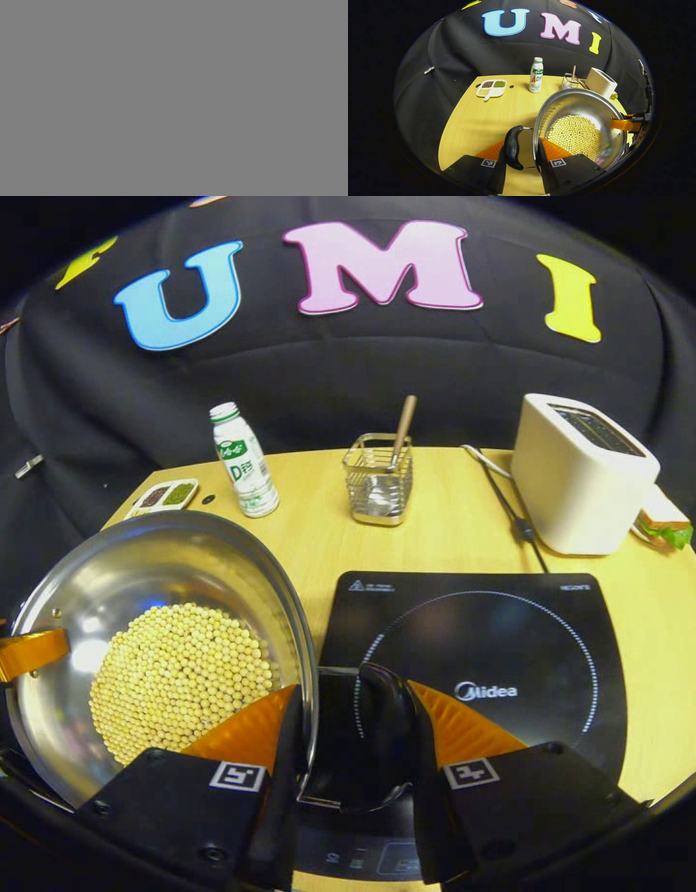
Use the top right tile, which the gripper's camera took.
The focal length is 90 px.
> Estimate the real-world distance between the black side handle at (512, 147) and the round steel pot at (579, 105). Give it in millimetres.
225mm
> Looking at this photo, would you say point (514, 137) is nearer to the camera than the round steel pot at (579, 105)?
Yes
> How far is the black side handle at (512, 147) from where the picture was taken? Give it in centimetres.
10.1cm
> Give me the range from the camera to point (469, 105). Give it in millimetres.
391mm
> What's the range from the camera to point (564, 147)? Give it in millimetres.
158mm
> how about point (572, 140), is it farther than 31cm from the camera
No
